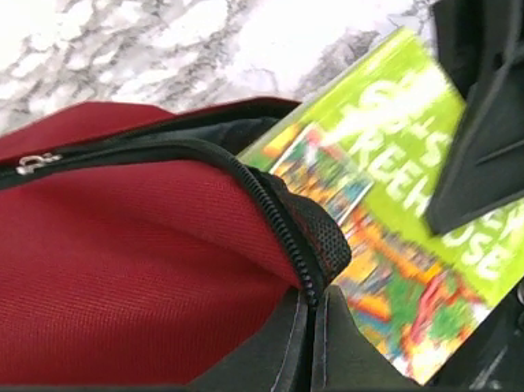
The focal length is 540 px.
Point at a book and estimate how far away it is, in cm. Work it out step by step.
Pixel: (361, 148)
Opposite edges: (322, 90), (485, 317)
Size in the image = sqrt((485 - 322)**2 + (317 - 90)**2) = 279 px
True size ~ 12.5 cm
Distance = focal length * true size / size in the image = 540 * 12.5 / 279 = 24.2 cm
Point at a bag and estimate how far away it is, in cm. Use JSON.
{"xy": [100, 246], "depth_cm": 16.1}
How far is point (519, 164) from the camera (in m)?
0.238
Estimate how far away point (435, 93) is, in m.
0.236
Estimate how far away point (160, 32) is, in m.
0.403
